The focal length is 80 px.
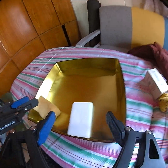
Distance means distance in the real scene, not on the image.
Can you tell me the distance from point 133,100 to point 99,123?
13.1cm

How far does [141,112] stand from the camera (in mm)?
185

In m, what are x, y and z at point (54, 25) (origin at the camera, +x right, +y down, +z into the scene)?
(-0.349, -0.730, 0.734)

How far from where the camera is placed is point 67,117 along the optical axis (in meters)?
0.225

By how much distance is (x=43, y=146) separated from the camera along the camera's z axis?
0.169 metres

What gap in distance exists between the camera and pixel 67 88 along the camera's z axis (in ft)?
0.974

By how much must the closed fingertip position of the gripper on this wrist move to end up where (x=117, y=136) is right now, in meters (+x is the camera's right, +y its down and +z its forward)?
(0.043, 0.011, -0.060)

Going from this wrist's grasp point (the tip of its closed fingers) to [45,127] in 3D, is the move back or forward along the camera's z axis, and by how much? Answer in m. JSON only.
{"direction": "back", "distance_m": 0.055}

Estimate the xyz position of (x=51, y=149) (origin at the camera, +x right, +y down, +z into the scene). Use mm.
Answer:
(-94, 196, 163)

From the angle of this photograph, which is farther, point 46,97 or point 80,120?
point 46,97

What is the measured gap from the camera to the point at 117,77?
28.1cm

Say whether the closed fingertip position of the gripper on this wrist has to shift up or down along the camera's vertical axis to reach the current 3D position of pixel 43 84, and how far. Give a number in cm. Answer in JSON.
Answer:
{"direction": "up", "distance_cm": 4.5}

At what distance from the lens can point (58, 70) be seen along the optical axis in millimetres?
363

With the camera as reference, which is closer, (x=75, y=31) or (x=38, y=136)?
(x=38, y=136)

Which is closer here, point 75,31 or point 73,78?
point 73,78

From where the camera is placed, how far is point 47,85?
12.00 inches

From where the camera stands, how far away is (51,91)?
0.305 metres

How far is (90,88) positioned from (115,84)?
8.8cm

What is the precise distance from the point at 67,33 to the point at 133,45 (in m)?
0.869

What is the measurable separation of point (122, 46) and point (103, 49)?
0.520 m

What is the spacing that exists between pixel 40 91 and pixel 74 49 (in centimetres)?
36.8

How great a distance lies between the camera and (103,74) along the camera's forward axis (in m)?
0.305

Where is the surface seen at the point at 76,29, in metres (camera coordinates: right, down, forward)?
(-0.115, -0.892, 1.073)

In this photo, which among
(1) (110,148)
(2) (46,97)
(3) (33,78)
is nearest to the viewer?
(1) (110,148)

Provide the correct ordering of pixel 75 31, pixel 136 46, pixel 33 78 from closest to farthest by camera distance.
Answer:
pixel 33 78 < pixel 136 46 < pixel 75 31

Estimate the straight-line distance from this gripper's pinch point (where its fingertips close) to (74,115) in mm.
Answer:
86

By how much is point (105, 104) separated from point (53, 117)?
0.556ft
